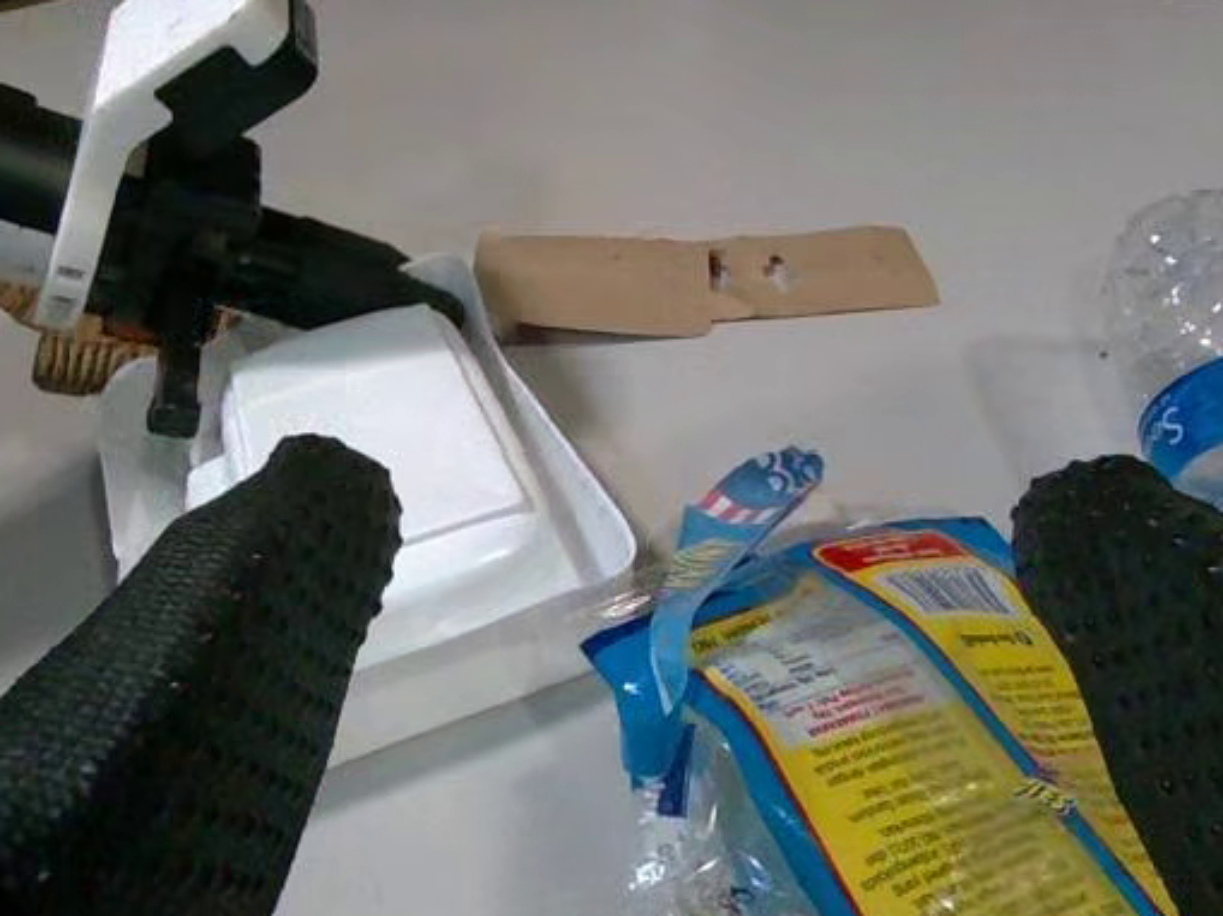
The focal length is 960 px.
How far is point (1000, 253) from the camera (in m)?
0.330
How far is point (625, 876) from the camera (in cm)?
16.5
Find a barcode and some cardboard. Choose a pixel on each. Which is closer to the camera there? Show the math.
Barcode: at (945, 587), depth ≈ 17.7 cm
Cardboard: at (649, 287), depth ≈ 33.0 cm
Compare the depths: 17.7 < 33.0
Answer: barcode
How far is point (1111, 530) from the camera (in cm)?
8.3
